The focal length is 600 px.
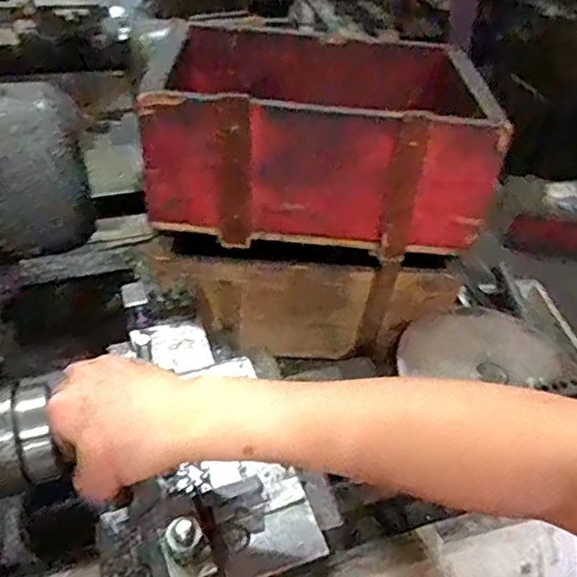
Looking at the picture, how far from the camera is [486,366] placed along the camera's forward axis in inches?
23.95

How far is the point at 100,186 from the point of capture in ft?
4.00

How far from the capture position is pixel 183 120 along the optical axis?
0.56 m

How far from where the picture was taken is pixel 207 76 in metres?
0.77

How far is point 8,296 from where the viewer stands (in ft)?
2.27

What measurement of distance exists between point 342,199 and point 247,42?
290 mm

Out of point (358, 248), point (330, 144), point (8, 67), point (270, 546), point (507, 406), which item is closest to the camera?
point (507, 406)

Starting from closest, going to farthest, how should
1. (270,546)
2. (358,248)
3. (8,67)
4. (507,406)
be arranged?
(507,406) → (270,546) → (358,248) → (8,67)

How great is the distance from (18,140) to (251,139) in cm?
24.5

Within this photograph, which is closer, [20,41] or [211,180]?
[211,180]

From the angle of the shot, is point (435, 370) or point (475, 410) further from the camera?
point (435, 370)

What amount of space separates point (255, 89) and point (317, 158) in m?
0.27

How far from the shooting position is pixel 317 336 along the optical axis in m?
0.74

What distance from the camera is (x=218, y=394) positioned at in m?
0.35

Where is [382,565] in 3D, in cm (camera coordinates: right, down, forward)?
(8.7, 25.8, 56.0)

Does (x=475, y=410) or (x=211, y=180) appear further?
(x=211, y=180)

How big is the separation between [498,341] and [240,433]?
1.279ft

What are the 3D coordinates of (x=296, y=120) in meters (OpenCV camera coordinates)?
(0.007, -0.159, 0.566)

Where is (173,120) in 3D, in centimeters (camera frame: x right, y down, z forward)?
(-10.7, -15.7, 56.0)

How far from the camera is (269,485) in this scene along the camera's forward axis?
0.43 meters

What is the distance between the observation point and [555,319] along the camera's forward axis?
817 millimetres

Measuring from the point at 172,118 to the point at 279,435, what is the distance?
0.34 metres

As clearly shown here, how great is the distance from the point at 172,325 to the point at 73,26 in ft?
2.61
